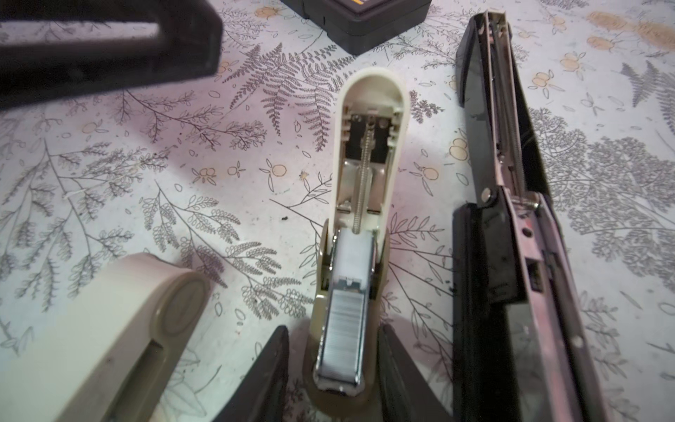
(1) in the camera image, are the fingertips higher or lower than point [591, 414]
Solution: higher
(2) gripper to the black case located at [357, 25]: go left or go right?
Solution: right
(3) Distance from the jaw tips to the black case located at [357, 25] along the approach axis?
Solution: 146 millimetres
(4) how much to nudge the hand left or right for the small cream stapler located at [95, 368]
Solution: 66 millimetres to the left
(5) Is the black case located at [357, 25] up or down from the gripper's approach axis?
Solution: up
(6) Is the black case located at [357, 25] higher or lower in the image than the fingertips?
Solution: higher
